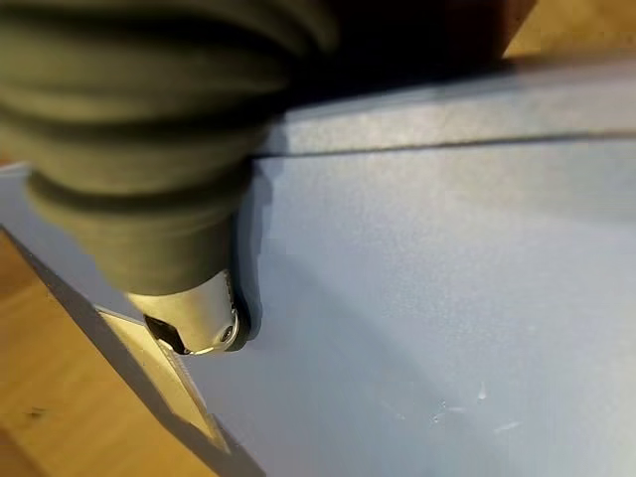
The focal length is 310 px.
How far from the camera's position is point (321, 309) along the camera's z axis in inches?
4.00

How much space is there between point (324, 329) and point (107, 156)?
79 mm

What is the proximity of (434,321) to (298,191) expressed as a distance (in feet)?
0.16

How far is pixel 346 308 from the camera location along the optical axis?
3.73 inches

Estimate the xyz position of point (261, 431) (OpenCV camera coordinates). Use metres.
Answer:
(-0.024, 0.106, 0.188)

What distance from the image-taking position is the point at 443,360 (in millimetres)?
85

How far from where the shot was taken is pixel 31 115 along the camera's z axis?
2.53 inches

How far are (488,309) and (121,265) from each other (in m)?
0.10

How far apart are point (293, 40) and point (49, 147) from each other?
58mm

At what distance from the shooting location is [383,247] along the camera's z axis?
7.6 cm

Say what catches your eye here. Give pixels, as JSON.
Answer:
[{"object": "blue cover", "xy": [447, 299]}]

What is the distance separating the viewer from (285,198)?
81 mm

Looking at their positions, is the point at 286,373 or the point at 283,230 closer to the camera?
the point at 283,230

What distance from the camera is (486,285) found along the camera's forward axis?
0.07m

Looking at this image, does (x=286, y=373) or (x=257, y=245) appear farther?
(x=286, y=373)

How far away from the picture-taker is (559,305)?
0.06m

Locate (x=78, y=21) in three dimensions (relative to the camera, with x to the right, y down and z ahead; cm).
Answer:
(-3.8, -3.9, 5.2)

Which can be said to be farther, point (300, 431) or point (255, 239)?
point (300, 431)
